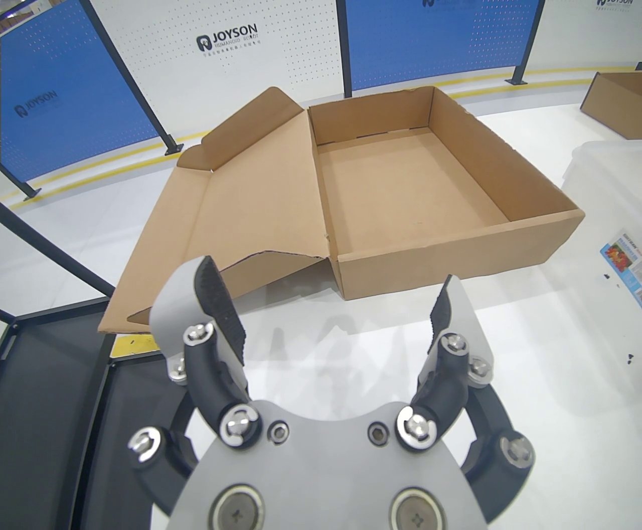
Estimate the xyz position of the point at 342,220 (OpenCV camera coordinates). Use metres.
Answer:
(0.033, -0.061, 0.322)

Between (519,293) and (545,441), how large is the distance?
0.124m

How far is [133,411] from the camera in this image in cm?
42.1

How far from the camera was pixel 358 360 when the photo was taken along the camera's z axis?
8.47 inches

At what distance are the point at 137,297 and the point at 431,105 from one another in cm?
52.2

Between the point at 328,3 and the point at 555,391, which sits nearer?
the point at 555,391

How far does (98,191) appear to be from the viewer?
1.497 metres

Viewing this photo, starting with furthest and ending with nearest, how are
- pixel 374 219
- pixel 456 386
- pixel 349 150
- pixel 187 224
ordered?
pixel 349 150, pixel 187 224, pixel 374 219, pixel 456 386

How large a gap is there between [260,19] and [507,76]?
1.868m

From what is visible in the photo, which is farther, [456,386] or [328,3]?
[328,3]

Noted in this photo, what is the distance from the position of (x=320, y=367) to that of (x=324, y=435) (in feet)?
0.537

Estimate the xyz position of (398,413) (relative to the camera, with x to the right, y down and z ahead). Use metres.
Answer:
(0.021, 0.039, 0.062)

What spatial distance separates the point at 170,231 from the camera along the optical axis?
343 mm

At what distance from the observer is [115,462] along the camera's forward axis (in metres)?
0.369

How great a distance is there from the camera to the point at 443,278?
235 mm

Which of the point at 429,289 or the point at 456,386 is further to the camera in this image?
the point at 429,289

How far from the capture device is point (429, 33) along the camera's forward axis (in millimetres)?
1458

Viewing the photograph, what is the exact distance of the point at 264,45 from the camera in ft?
4.583

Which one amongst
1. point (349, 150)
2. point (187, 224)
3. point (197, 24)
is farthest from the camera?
point (197, 24)

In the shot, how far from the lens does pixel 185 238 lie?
34.6 centimetres

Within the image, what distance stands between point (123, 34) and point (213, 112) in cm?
62.7

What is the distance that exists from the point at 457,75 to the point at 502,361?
2.297 m

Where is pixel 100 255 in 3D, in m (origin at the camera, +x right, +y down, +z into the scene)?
(-1.007, -0.047, 1.058)
